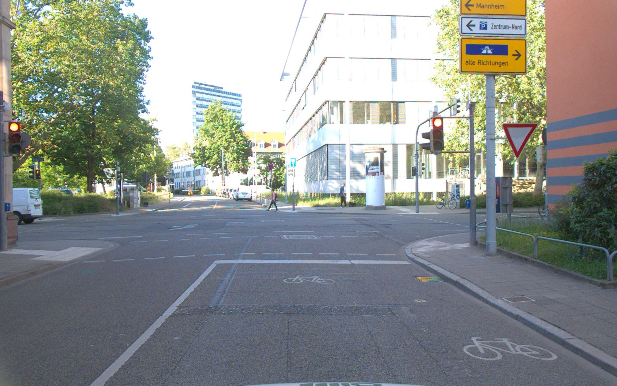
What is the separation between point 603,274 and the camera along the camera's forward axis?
8035mm

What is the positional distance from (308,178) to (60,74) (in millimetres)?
35210

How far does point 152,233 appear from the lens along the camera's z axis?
18.9m

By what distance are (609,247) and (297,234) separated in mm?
10606

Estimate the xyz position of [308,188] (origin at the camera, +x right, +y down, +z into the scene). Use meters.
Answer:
(-0.65, -0.12, 60.90)

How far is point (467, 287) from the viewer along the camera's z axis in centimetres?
859

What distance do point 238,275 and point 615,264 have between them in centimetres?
625

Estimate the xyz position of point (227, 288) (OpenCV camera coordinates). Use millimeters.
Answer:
(-1351, 1478, 8162)

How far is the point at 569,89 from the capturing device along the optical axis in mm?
16178

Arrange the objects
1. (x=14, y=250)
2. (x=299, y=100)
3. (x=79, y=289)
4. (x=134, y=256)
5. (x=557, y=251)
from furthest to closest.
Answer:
(x=299, y=100) → (x=14, y=250) → (x=134, y=256) → (x=557, y=251) → (x=79, y=289)

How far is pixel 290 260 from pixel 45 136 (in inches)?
1136

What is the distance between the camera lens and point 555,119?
55.5 feet

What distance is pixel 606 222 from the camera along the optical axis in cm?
877

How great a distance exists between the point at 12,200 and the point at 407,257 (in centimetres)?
1094

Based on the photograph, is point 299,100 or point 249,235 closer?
point 249,235

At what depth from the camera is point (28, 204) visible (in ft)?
87.6

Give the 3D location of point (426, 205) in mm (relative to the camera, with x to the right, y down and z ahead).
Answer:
(8498, 1113, 39067)

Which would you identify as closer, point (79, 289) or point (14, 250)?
point (79, 289)

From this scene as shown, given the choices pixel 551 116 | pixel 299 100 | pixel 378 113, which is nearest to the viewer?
pixel 551 116

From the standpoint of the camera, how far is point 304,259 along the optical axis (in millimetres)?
11704

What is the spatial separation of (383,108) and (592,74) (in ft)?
127

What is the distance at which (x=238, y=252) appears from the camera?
42.4 feet

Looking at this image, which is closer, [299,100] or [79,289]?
[79,289]
